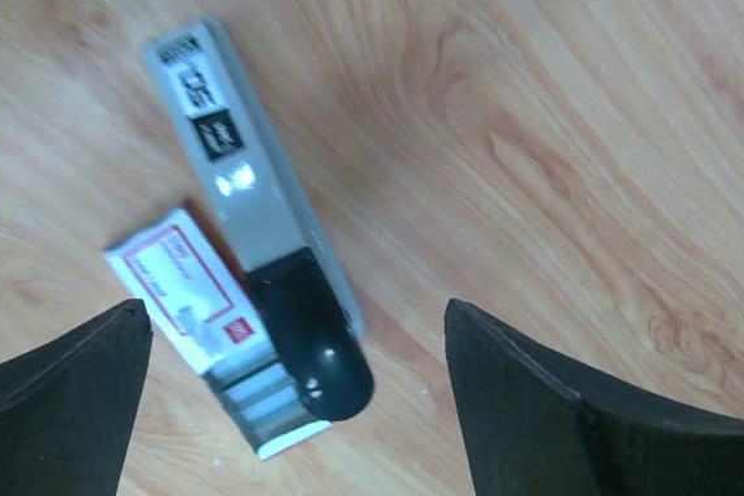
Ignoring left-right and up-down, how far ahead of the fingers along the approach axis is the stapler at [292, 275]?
Something like 28 millimeters.
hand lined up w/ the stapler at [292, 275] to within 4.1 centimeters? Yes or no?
Yes
